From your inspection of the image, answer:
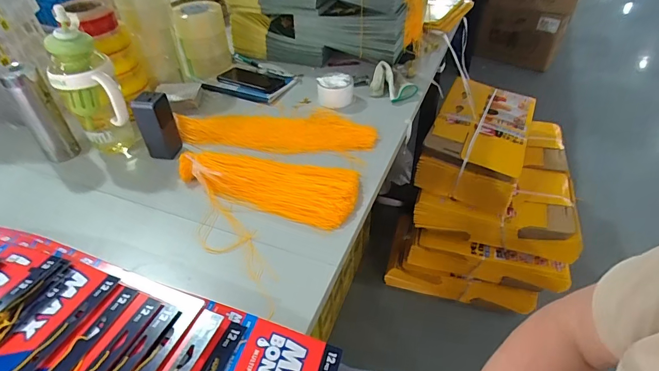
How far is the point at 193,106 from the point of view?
0.928 metres

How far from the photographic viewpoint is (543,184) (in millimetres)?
1335

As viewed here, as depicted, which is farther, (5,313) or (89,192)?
(89,192)

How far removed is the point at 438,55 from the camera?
113.9 centimetres

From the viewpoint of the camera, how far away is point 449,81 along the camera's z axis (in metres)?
1.287

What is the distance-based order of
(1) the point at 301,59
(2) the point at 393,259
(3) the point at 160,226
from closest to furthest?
(3) the point at 160,226 < (1) the point at 301,59 < (2) the point at 393,259

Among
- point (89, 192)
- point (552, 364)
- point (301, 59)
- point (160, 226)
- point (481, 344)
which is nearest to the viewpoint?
point (552, 364)

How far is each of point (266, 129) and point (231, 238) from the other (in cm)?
29.1

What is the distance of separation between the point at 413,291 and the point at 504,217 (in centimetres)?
42.7

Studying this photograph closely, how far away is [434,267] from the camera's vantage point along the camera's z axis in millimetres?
1317

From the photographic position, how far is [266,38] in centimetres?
108.1

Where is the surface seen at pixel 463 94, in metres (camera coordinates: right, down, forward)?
(0.449, -0.307, 1.350)

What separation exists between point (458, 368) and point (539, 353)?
3.135 feet

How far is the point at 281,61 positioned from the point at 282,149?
1.287 ft

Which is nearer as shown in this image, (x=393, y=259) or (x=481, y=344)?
(x=481, y=344)

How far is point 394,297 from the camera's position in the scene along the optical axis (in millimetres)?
1383

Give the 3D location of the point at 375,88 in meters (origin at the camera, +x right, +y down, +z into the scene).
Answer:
(0.110, -0.231, 0.953)

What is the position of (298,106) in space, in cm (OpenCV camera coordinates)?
(-7.3, -18.5, 94.4)

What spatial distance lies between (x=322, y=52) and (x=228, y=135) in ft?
1.245

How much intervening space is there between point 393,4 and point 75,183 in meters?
0.770

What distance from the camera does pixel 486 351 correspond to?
124.1 centimetres

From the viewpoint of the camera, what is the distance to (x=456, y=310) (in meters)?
1.350
